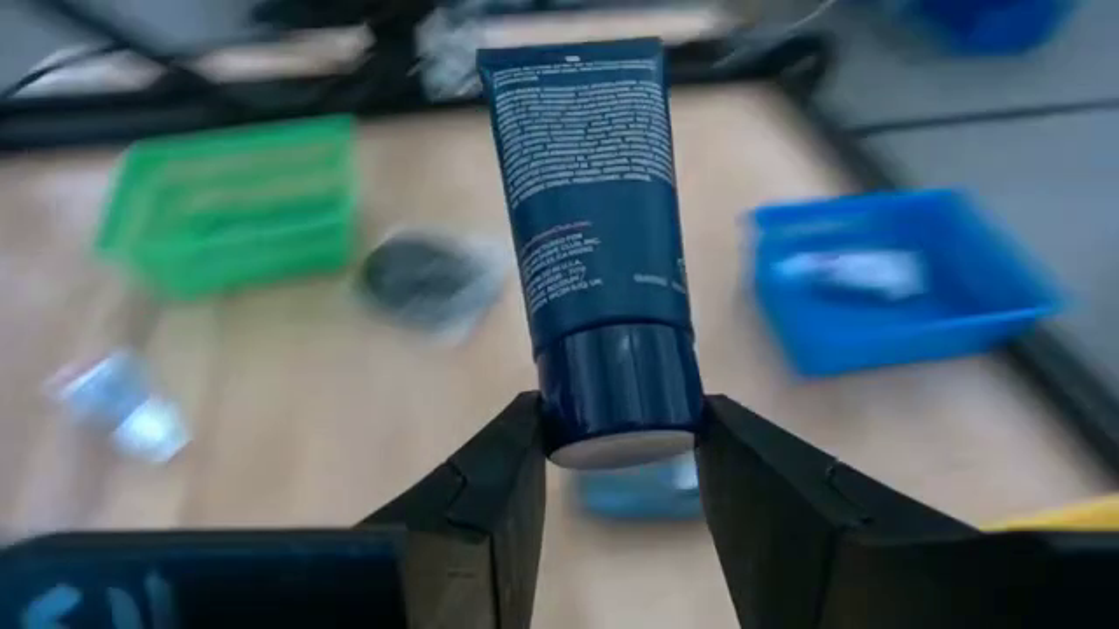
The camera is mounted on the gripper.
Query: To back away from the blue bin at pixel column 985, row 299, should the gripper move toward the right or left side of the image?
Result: Left
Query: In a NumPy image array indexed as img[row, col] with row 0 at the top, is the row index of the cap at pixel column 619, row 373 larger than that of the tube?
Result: Yes
